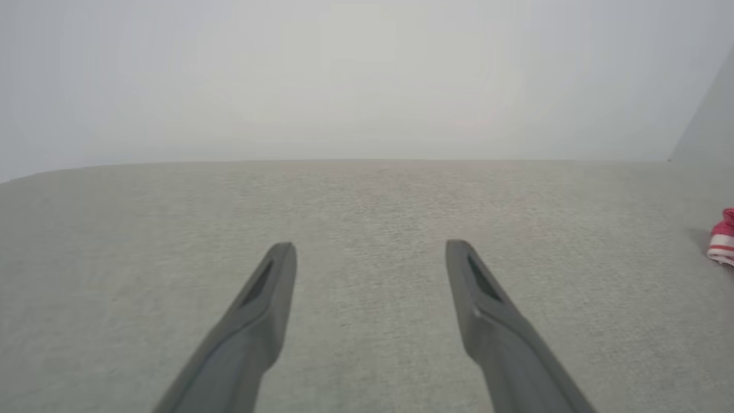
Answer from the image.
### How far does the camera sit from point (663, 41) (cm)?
55.3 cm

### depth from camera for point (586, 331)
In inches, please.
8.8 in

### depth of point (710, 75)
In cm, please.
60.5 cm

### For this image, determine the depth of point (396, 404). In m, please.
0.190 m

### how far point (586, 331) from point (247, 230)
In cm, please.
23.7 cm

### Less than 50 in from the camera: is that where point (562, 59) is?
yep

